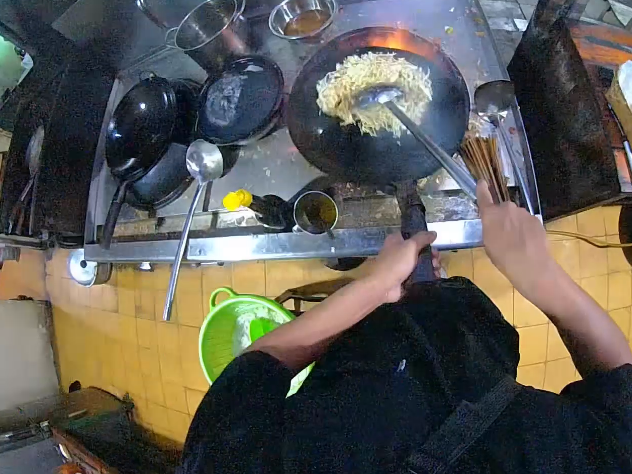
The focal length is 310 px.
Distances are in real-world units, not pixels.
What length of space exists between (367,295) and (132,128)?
925 millimetres

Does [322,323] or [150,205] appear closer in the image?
[322,323]

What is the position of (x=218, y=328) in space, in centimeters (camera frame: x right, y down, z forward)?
(-29.3, 27.2, 86.8)

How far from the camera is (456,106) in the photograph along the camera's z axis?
645 millimetres

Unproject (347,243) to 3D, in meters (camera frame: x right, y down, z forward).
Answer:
(0.071, 0.016, 0.695)

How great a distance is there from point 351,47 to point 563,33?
65.7 centimetres

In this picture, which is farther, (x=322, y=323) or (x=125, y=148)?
(x=125, y=148)

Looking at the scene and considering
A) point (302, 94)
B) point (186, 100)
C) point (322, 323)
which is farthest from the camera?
point (186, 100)

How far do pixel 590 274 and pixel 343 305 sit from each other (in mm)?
1406

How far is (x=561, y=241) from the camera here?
1.10 metres

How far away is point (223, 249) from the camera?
1441 millimetres

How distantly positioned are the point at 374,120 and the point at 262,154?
321 mm

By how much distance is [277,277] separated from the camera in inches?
57.23

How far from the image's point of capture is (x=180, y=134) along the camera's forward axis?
814mm

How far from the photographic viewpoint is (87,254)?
38.42 inches

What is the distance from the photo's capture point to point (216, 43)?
80.6cm

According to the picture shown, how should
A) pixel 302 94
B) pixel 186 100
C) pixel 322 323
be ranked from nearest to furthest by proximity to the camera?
pixel 322 323 < pixel 302 94 < pixel 186 100

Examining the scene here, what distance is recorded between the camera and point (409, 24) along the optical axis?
28.99 inches

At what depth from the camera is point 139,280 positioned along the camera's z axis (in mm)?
1645

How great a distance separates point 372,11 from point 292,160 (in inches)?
21.56

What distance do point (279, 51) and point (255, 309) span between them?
79.3 cm

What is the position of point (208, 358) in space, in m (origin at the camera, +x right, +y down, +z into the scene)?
(-0.330, 0.370, 0.857)
